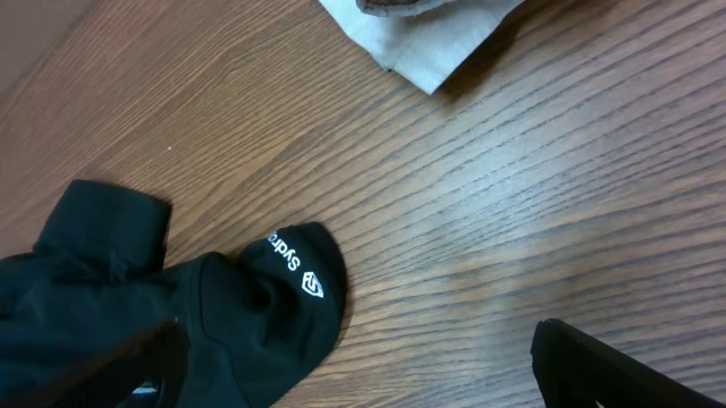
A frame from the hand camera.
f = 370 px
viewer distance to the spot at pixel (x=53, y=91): 0.418 m
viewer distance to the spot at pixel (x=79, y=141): 0.394 m
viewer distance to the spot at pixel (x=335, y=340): 0.253 m
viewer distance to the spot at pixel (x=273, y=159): 0.286 m
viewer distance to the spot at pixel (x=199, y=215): 0.318 m
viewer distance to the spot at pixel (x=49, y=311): 0.322 m
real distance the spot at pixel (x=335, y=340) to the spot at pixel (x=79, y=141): 0.358 m
